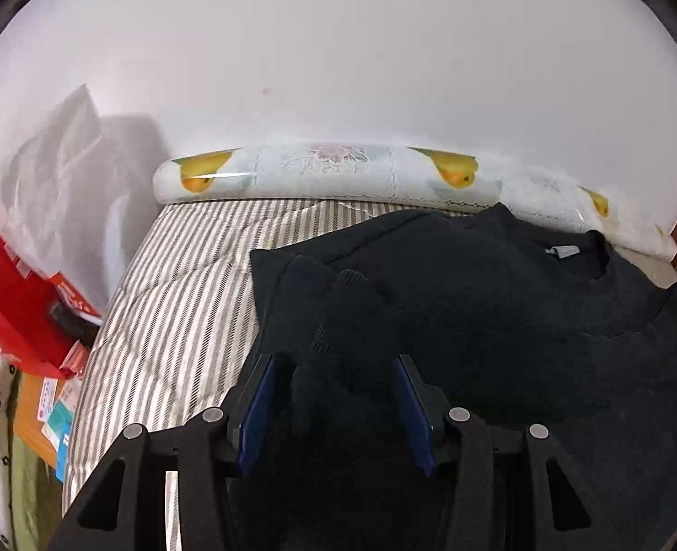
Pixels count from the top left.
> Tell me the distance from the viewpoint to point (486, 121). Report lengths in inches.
8.8 inches
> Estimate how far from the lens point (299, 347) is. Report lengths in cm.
12.3 centimetres
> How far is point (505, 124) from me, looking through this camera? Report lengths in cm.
22.2 centimetres
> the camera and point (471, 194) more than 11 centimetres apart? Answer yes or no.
yes
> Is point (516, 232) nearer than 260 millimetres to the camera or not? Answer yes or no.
yes
